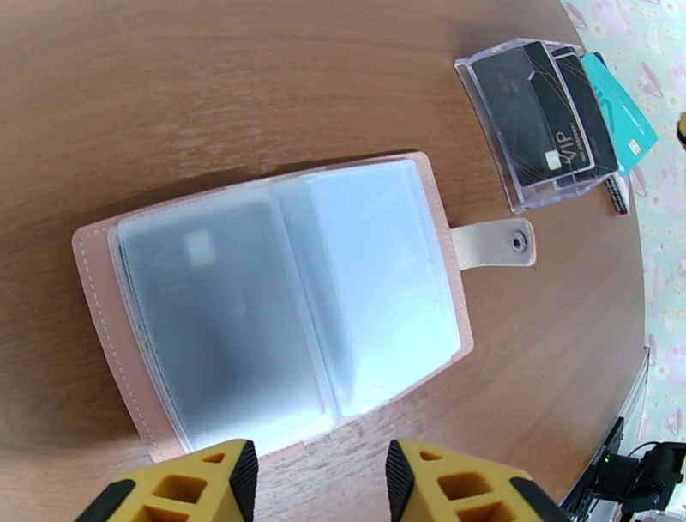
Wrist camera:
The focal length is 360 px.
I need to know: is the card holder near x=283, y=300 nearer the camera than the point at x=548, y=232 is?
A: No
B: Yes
B: Yes
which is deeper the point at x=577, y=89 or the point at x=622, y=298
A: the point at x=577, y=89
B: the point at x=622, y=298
B: the point at x=622, y=298
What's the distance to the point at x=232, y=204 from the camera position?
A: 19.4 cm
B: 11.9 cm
B: 11.9 cm
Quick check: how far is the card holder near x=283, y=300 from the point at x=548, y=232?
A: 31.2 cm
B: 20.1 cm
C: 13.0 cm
B: 20.1 cm
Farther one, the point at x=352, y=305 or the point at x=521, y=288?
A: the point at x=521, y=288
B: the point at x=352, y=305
A: the point at x=521, y=288
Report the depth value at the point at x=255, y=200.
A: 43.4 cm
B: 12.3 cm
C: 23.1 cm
B: 12.3 cm
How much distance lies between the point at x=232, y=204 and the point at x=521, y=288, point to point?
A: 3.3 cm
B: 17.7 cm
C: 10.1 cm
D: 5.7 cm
B: 17.7 cm
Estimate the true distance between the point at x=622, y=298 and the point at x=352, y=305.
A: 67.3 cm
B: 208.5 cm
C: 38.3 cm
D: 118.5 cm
C: 38.3 cm
